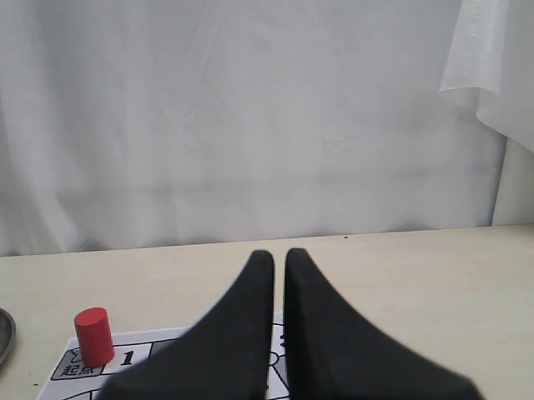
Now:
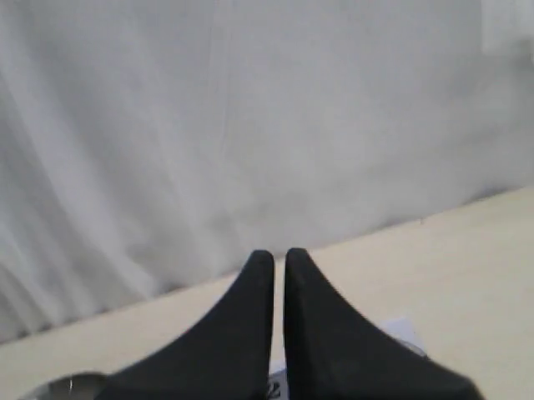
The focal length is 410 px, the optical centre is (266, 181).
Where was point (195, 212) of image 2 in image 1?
[139, 174]
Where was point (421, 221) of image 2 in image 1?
[349, 236]
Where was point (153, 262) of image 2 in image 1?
[80, 214]
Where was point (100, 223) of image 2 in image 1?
[36, 160]
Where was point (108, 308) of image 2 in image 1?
[18, 252]
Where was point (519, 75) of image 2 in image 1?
[462, 126]
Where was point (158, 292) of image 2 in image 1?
[78, 247]
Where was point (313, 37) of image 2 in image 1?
[296, 38]
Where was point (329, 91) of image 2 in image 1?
[298, 92]
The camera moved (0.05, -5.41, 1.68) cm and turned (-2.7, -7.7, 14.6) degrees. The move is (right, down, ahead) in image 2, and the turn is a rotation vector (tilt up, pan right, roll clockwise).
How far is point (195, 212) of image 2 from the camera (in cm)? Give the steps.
Same point in image 1: (139, 174)
Lens distortion: small
With the camera's turn undone = (139, 174) rotated by (2.7, 7.7, -14.6) degrees = (197, 180)
Shift in y = 180 − 212 = -32 px
Pixels from centre = 180 − 181 = -1 px
Depth = (focal length × move down − pixels from centre × move ahead) ÷ shift = (410 × (-5.41) − (-1) × 1.68) ÷ (-32) = (-2218.1 − (-1.68)) ÷ (-32) = -2216.42 ÷ (-32) = 69.3 cm
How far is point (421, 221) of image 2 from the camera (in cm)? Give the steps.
Same point in image 1: (349, 236)
Lens distortion: small
With the camera's turn undone = (349, 236) rotated by (2.7, 7.7, -14.6) degrees = (417, 188)
Shift in y = 188 − 221 = -33 px
Pixels from centre = 188 − 181 = 7 px
Depth = (focal length × move down − pixels from centre × move ahead) ÷ shift = (410 × (-5.41) − 7 × 1.68) ÷ (-33) = (-2218.1 − 11.76) ÷ (-33) = -2229.86 ÷ (-33) = 67.6 cm
